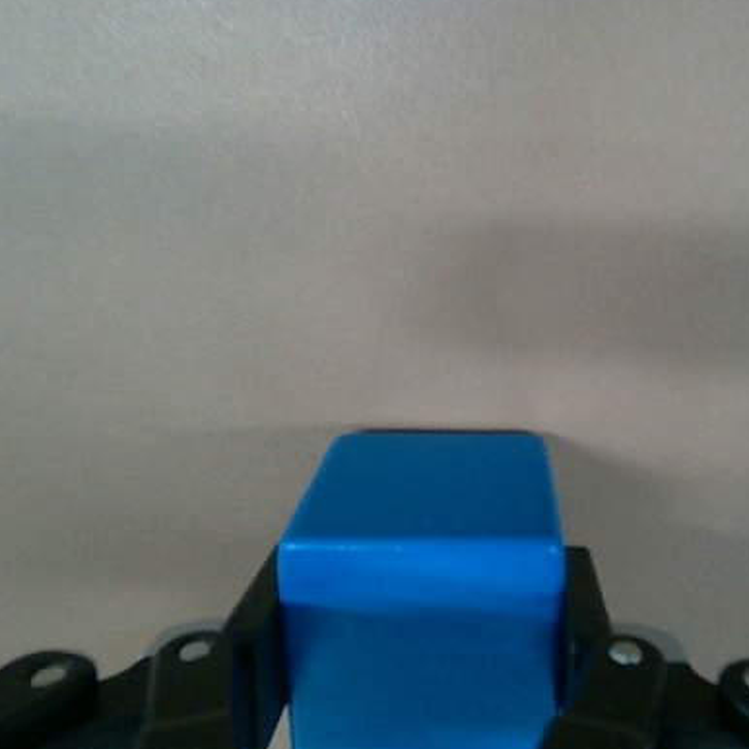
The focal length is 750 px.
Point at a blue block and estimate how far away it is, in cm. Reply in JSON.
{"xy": [423, 565], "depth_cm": 12.0}
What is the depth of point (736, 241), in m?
0.150
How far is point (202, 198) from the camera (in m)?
0.155
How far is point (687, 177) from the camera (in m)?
0.147
